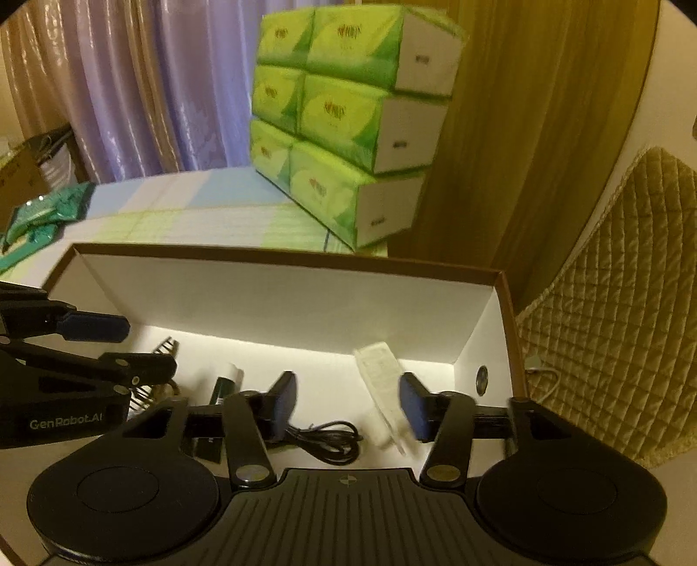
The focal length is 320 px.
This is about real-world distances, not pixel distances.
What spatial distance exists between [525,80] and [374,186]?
0.331 m

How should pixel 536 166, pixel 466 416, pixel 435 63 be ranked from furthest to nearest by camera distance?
pixel 536 166
pixel 435 63
pixel 466 416

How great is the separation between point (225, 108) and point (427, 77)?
1.241 metres

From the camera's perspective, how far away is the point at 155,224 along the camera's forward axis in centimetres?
40.2

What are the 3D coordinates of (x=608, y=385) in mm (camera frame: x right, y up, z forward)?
(426, -136, 393)

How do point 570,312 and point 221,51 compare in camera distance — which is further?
point 221,51

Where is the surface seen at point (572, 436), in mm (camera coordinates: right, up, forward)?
(55, -33, 61)

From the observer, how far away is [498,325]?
0.177 metres

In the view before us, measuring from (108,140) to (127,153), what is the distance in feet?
0.443

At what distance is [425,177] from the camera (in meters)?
0.336

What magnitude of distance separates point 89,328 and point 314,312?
0.153 metres

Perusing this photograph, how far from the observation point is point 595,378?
426 mm

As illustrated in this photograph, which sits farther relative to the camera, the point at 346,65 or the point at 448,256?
the point at 448,256

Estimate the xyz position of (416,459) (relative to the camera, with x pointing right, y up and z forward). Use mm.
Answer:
(52, -118, 222)

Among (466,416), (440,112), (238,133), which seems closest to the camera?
(466,416)

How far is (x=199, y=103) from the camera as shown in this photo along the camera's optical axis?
1.092 metres

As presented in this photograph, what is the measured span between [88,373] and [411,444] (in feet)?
0.692

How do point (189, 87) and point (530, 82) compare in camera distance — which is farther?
point (189, 87)

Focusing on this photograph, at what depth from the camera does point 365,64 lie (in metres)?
0.231

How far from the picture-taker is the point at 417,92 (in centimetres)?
24.4

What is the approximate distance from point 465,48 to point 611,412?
1.926ft

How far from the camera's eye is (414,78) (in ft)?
0.756

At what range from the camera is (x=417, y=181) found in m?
0.330
